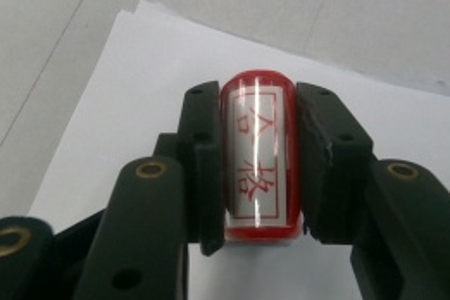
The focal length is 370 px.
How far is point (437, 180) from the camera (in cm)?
7.6
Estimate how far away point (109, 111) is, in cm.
13.9
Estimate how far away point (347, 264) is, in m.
0.124
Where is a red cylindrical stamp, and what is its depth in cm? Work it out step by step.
Location: (257, 95)
Edges: (256, 71), (264, 239)
Span in the image = √((264 - 256)² + (239 - 71)²) = 168 px
Real span ≈ 4.8 cm
Depth = focal length × real span / span in the image = 370 × 4.8 / 168 = 10.6 cm
